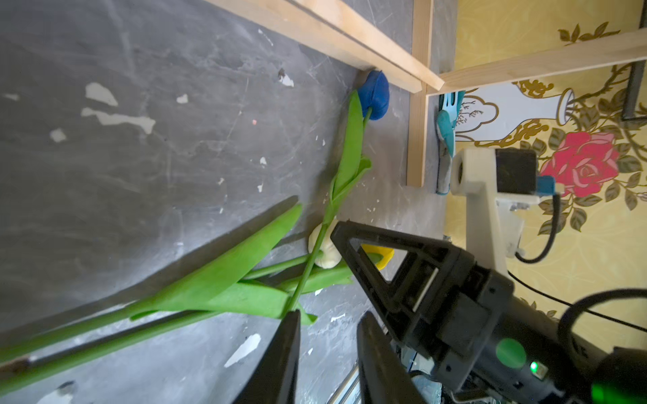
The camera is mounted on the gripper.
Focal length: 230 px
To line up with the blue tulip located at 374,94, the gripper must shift right.
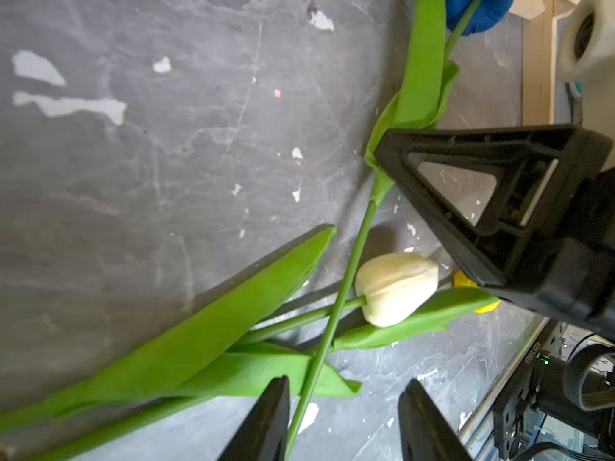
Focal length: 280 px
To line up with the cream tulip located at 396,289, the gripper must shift right.
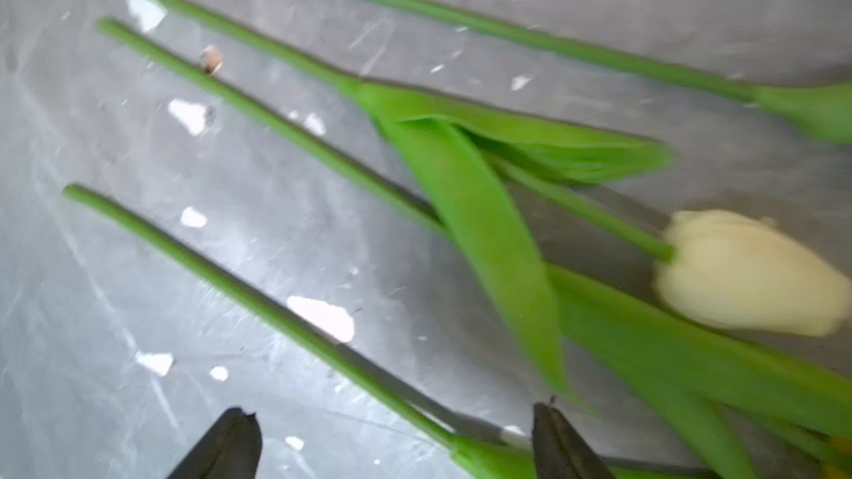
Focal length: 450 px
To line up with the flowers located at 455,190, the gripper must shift right.
